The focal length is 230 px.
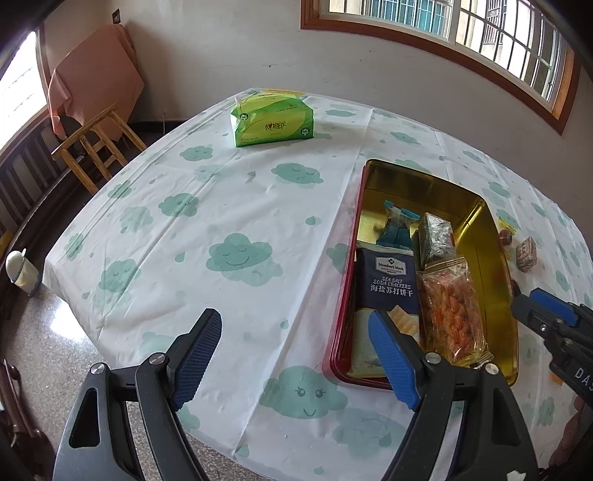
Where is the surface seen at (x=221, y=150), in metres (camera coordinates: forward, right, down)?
(0.341, -0.123, -0.169)

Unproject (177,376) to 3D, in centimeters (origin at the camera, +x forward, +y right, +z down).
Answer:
(6.3, -4.1, 4.3)

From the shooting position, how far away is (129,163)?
1.124 ft

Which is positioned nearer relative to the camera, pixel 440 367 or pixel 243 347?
pixel 440 367

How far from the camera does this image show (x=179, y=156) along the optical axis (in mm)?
340

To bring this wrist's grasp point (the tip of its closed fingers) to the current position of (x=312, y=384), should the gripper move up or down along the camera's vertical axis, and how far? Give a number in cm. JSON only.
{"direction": "down", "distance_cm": 7.0}

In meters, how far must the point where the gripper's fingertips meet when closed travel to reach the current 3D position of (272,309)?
0.069

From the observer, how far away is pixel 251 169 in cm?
30.8

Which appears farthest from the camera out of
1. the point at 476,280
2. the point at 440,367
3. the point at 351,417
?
the point at 476,280

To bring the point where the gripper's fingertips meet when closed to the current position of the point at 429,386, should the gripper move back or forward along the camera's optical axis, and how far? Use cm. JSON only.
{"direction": "back", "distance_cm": 7.5}

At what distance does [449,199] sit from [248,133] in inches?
12.26

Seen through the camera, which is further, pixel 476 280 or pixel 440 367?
pixel 476 280

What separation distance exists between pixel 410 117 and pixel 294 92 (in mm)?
763

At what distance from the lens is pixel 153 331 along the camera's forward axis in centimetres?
17.6

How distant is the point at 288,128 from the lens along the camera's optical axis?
1.088ft

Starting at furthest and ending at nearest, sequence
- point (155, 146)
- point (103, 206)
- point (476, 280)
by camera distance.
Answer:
point (155, 146)
point (103, 206)
point (476, 280)

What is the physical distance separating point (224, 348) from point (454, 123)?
1.326 metres

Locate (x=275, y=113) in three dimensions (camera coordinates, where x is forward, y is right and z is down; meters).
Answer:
(0.318, -0.031, -0.222)

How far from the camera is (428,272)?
171 mm

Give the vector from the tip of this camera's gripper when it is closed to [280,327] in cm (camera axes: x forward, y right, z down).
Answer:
(5.5, -1.2, 2.9)

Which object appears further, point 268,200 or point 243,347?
point 268,200

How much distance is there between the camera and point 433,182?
0.238 metres

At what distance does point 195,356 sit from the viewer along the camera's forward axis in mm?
78

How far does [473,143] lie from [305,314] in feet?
4.303

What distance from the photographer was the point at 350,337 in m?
0.151

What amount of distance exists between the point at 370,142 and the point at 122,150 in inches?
91.18

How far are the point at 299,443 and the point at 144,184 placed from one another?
39.2cm
